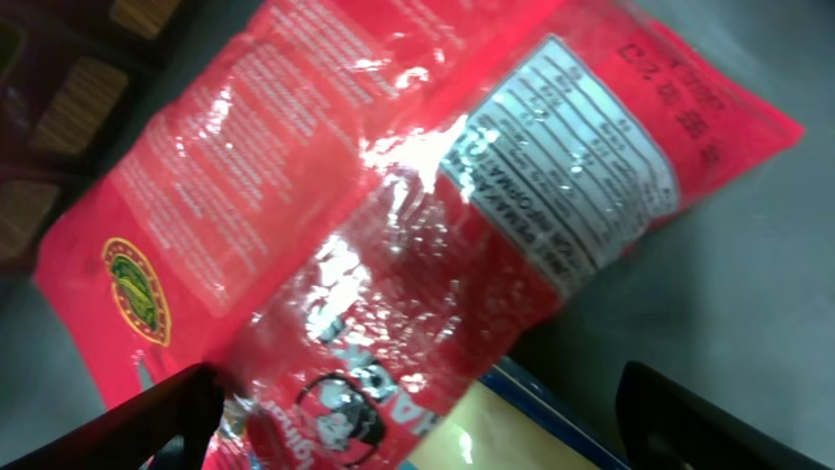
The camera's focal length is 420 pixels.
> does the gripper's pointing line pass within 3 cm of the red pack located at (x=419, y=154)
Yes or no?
no
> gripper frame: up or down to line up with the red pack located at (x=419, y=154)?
The gripper should go up.
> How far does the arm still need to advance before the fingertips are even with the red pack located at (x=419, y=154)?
6 mm in the pointing direction.
